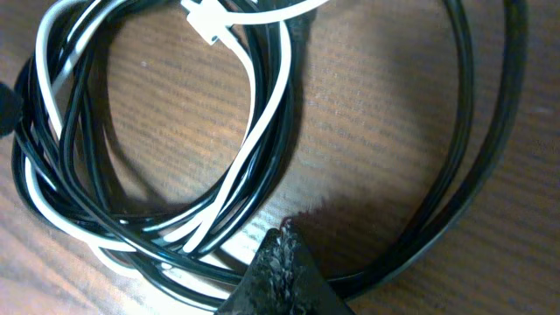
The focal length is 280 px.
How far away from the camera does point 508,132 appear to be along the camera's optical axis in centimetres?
9.0

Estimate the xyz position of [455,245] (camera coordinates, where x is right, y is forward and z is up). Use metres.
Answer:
(0.056, 0.089, -0.028)

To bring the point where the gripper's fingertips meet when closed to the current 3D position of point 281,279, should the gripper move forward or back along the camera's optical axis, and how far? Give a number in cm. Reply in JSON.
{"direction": "back", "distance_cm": 2.7}

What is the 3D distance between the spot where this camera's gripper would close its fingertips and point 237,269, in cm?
1.7

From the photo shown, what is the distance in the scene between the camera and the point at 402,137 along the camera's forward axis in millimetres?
96

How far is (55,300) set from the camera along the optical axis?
0.376ft

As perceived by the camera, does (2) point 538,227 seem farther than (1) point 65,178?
No

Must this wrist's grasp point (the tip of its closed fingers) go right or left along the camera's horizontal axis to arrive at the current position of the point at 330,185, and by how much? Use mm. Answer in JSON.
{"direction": "right", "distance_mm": 19}

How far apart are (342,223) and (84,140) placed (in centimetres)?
11.1

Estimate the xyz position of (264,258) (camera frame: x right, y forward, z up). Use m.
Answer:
(-0.003, 0.075, -0.027)

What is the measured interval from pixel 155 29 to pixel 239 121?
0.058m

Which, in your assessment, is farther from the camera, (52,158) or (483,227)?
(52,158)

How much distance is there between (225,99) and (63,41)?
0.075 metres

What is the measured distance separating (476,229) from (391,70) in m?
0.059

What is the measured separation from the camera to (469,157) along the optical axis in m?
0.091

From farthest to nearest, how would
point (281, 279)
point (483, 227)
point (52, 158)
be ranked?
point (52, 158), point (483, 227), point (281, 279)

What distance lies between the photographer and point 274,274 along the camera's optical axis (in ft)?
0.222

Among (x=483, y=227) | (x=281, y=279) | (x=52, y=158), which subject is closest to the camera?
(x=281, y=279)

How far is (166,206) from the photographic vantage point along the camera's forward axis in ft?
0.362

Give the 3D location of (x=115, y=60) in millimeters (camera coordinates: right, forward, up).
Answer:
(-71, 124, 42)

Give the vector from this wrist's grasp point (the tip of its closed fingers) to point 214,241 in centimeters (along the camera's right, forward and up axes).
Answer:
(-2.2, 0.5, 0.5)

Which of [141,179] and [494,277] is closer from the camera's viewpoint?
[494,277]

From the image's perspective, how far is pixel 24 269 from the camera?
120 mm

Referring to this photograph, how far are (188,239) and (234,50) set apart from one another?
0.241 ft

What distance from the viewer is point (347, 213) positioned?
97 millimetres

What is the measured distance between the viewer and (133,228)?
10.5 centimetres
